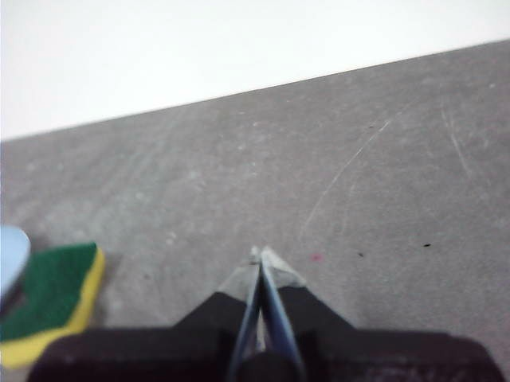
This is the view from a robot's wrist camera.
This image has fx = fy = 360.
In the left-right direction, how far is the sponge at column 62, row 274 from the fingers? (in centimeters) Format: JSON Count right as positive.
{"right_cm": -17.2}
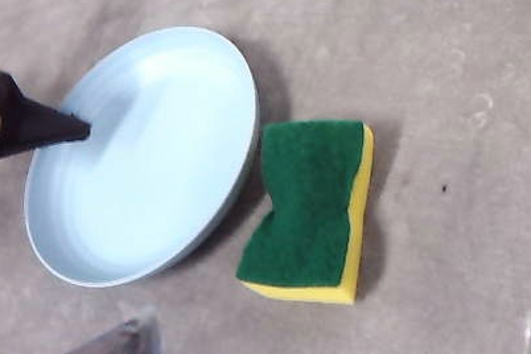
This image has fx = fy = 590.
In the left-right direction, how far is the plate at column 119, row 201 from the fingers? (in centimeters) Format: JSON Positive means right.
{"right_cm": -16.4}
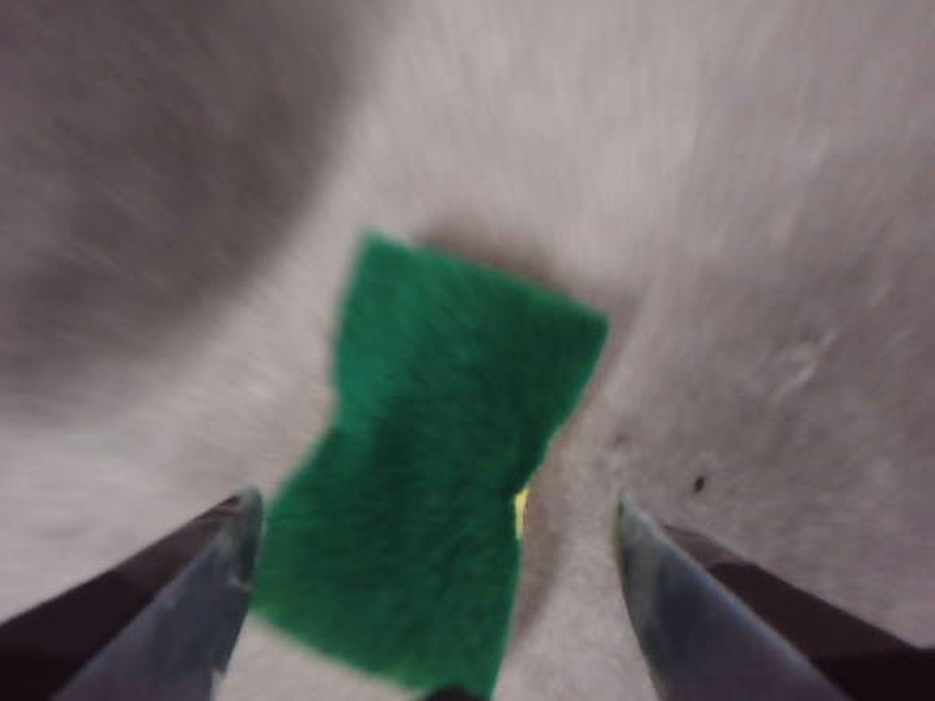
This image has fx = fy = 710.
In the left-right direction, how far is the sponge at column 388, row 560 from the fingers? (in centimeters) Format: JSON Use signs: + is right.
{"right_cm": -1.2}
